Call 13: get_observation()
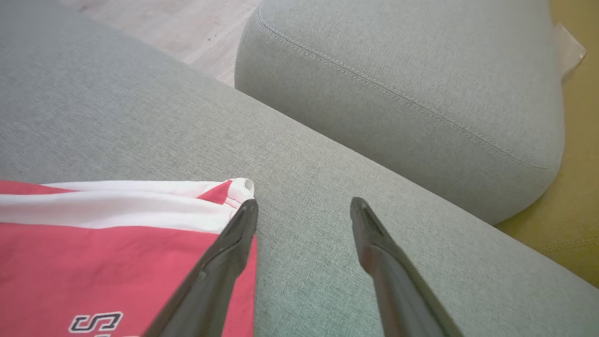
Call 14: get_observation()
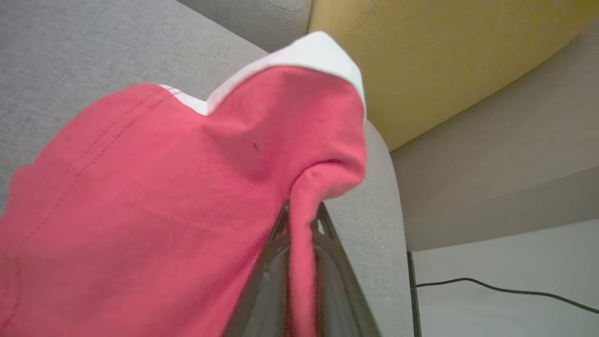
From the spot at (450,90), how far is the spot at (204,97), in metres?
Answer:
In the real scene, the spot at (450,90) and the spot at (204,97) are separated by 0.410 metres, point to point.
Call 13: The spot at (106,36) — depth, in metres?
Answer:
The picture puts the spot at (106,36) at a depth of 0.246 metres.
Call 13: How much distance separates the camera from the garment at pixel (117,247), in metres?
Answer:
The distance between the lens and the garment at pixel (117,247) is 0.126 metres.
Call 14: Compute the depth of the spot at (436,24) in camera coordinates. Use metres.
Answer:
The z-distance from the camera to the spot at (436,24) is 0.307 metres.
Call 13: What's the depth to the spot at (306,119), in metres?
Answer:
The picture puts the spot at (306,119) at a depth of 0.382 metres.
